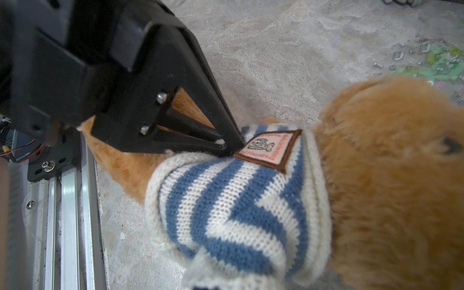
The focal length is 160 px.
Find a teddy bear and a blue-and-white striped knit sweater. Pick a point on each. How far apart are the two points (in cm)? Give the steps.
Teddy bear: at (355, 204), depth ≈ 6.8 cm
Blue-and-white striped knit sweater: at (239, 219), depth ≈ 6.5 cm
Difference in the image plane ≈ 4.9 cm
Depth difference = 6.8 − 6.5 = 0.3 cm
Distance = √(difference in the image plane² + depth difference²) = √(4.9² + 0.3²) = 4.9 cm
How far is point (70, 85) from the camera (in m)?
0.057
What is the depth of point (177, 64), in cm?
7.3
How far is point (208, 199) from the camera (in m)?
0.074
